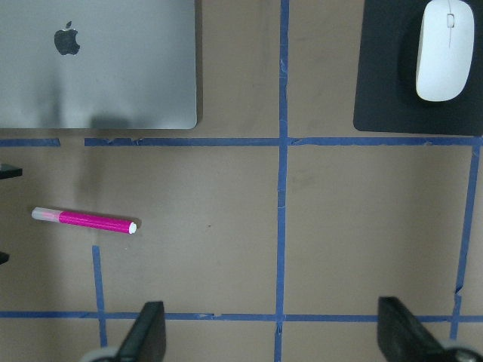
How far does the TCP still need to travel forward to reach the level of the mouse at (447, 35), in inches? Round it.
Close to 10 in.
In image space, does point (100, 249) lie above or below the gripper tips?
Point (100, 249) appears above the gripper tips in the camera image.
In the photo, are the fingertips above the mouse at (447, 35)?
No.
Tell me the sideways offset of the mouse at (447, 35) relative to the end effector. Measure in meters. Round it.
About 0.22 m to the right.
